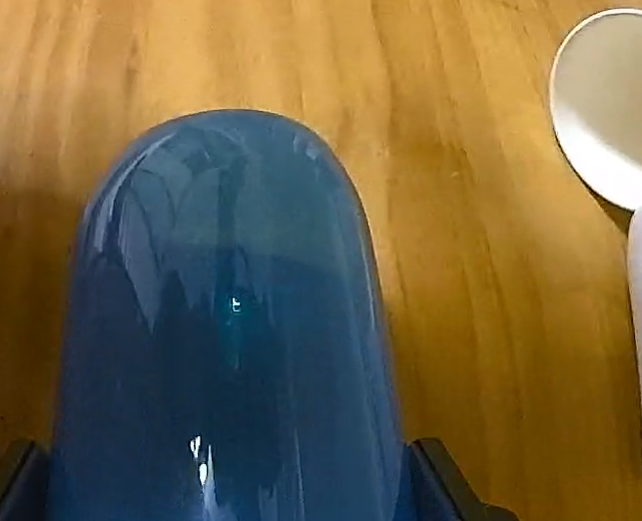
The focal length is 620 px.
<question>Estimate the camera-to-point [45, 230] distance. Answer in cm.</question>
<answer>approx. 16.0 centimeters</answer>
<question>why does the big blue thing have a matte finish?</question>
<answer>It isn't matte; it's glossy, with clear reflections on it.</answer>
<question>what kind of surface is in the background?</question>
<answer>It's a yellowish-brown wooden surface with visible grain.</answer>
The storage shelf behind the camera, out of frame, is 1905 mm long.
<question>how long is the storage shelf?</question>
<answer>1905 mm</answer>
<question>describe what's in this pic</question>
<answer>A large glossy blue object with a rounded end sits in front of a wooden surface, with dark pieces on either side of it at the bottom and a pale round item partly in view at the upper right.</answer>
